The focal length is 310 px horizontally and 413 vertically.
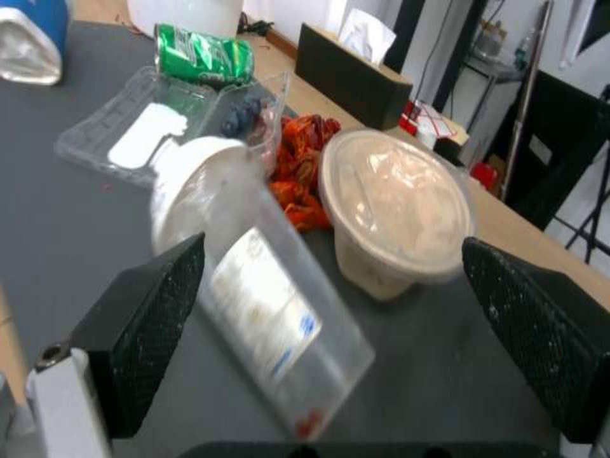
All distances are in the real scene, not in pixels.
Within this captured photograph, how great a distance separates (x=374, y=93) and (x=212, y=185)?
0.45m

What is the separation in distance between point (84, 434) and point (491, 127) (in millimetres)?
2577

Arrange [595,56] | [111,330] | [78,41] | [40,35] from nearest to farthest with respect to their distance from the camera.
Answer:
[111,330], [40,35], [78,41], [595,56]

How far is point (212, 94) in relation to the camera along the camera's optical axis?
45.2 cm

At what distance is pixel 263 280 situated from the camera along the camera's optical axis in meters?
0.19

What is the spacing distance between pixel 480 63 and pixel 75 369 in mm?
1812

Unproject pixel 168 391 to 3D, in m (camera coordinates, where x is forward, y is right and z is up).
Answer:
(0.194, -0.088, -0.078)

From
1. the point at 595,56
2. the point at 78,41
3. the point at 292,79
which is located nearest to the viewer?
the point at 78,41

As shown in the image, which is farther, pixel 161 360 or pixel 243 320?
pixel 243 320

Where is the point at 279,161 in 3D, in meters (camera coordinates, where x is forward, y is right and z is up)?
(0.357, -0.032, 0.059)

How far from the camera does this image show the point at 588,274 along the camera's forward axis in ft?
1.61

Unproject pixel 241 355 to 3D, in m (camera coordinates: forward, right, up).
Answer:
(0.202, -0.043, -0.062)

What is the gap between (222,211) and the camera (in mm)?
202

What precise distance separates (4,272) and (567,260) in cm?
70.3

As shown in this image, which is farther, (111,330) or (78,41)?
(78,41)

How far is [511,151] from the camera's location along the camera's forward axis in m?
2.22

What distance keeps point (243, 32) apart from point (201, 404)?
2.395 feet

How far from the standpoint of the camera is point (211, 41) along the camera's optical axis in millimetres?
467

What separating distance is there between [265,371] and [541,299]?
14.7 centimetres

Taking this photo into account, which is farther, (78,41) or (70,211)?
(78,41)

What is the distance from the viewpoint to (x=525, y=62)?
80.71 inches

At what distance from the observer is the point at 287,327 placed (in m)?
0.19

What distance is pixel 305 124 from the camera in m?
0.40
